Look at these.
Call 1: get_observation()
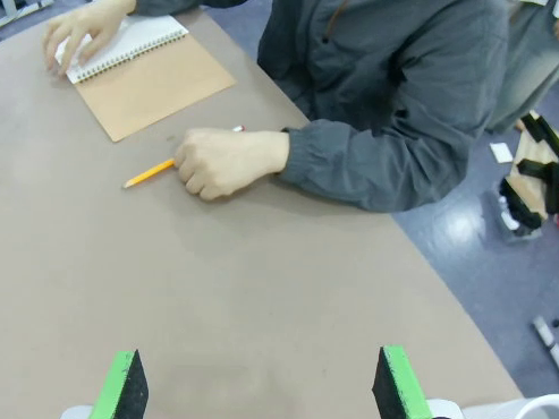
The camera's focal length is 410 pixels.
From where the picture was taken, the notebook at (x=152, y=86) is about fifty-seven centimetres away.
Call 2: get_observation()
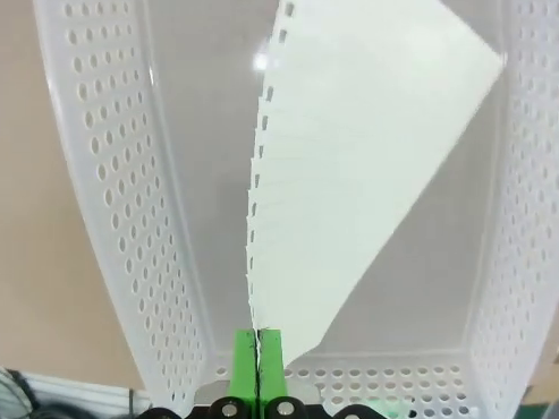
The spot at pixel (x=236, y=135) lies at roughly twenty-two centimetres from the camera.
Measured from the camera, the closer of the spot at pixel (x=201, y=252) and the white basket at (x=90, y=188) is the white basket at (x=90, y=188).
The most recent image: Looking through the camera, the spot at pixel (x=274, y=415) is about nine centimetres away.
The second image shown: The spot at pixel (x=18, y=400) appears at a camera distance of sixty-one centimetres.
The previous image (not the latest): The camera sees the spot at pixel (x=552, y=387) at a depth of one hundred forty-five centimetres.
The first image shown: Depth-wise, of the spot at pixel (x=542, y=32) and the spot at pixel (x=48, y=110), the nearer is the spot at pixel (x=48, y=110).
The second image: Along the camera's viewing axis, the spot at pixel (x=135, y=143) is twenty centimetres out.
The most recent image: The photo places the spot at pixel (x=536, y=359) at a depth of seventeen centimetres.
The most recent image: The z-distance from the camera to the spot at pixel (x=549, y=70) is fifteen centimetres.
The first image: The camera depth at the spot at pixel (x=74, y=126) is fifty-two centimetres.
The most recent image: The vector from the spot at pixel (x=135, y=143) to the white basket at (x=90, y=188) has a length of four centimetres.
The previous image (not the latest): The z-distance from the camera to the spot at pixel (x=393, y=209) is fifty-three centimetres.
